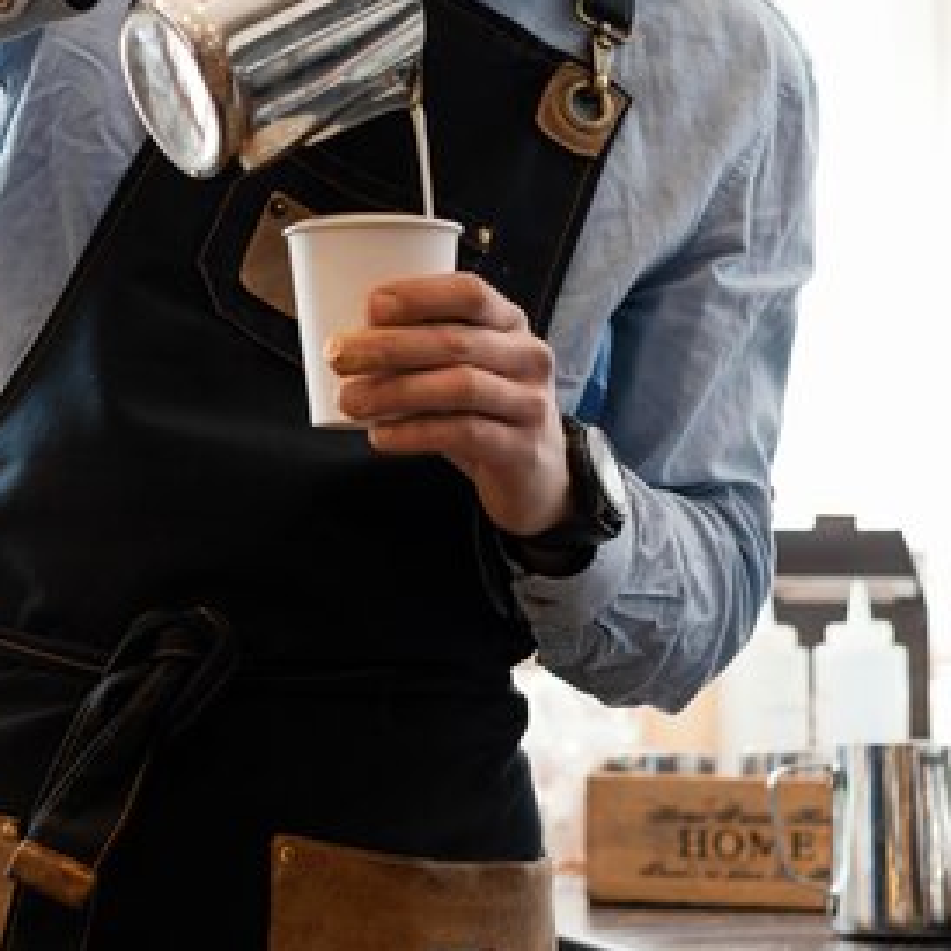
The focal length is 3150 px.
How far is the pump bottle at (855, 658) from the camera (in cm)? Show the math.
Edge pixels: (857, 581), (861, 745)
Physical size ≈ 13.5 cm
Size in pixels = sqrt((861 - 857)^2 + (745 - 581)^2) = 164 px
Depth = focal length * physical size / size in pixels = 3150 * 13.5 / 164 = 259.3 cm
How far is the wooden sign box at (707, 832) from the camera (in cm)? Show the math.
Edge pixels: (583, 838), (830, 845)
Physical size ≈ 18.6 cm
Size in pixels = sqrt((830 - 583)^2 + (845 - 838)^2) = 247 px
Depth = focal length * physical size / size in pixels = 3150 * 18.6 / 247 = 237.2 cm
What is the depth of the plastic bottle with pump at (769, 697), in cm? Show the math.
Edge pixels: (767, 607), (778, 757)
Physical size ≈ 13.0 cm
Size in pixels = sqrt((778 - 767)^2 + (757 - 607)^2) = 150 px
Depth = focal length * physical size / size in pixels = 3150 * 13.0 / 150 = 273.0 cm
